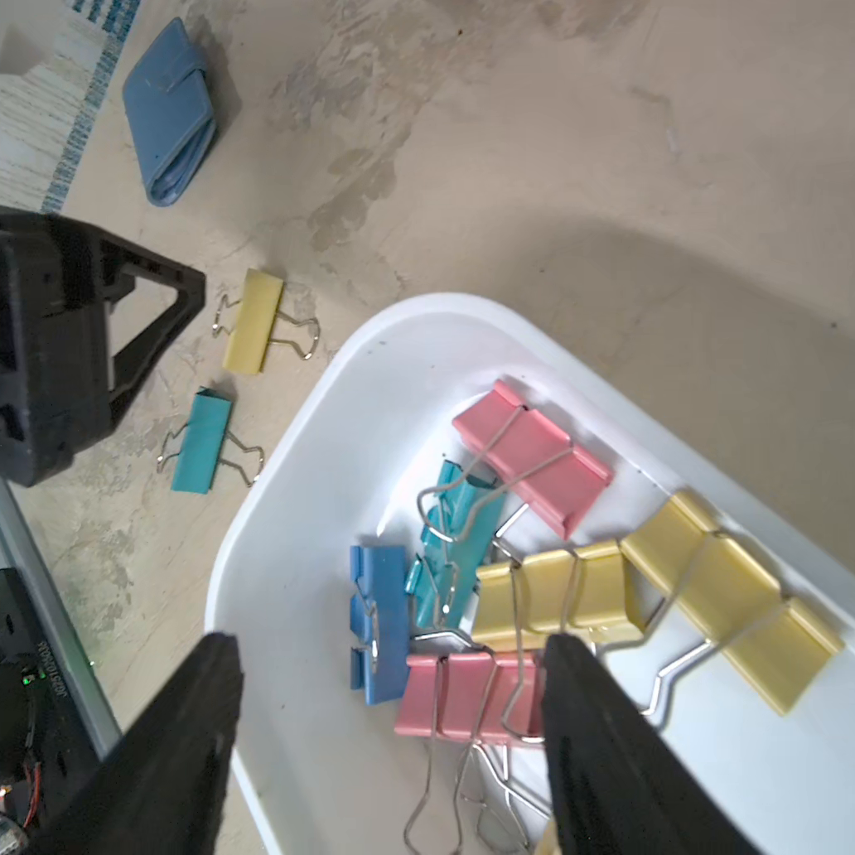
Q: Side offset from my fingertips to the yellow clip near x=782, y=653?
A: It's 10.3 centimeters right.
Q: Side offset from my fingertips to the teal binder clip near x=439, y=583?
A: It's 1.7 centimeters right.
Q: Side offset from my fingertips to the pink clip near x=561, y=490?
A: It's 5.6 centimeters right.
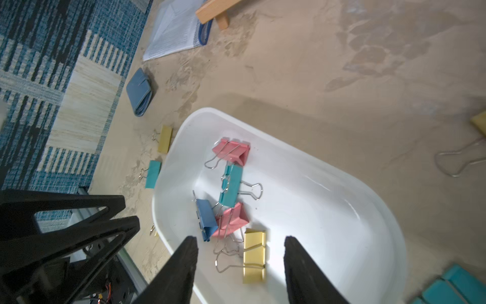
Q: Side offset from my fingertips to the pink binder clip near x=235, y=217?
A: It's 0.7 centimeters left.
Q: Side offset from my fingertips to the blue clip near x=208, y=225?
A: It's 4.2 centimeters left.
